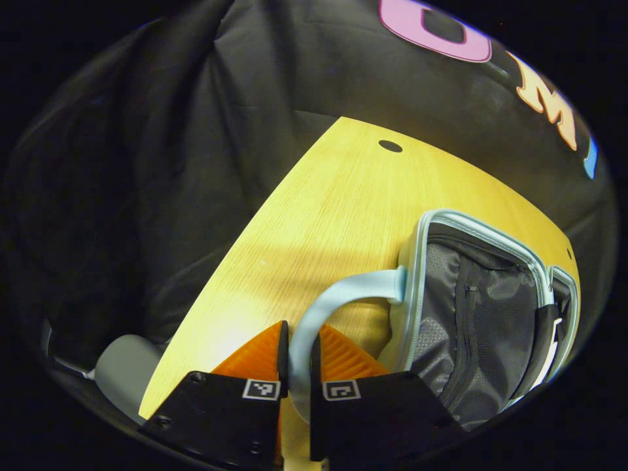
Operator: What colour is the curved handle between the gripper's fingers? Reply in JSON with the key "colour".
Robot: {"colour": "light blue"}
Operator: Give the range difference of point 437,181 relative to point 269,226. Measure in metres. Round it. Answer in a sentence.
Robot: That's about 0.12 metres.
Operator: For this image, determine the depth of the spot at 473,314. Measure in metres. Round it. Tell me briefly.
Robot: About 0.15 metres.
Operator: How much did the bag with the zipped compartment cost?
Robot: Can't tell from the photo.
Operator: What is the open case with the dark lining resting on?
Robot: The open case is resting on a yellowish wooden surface.
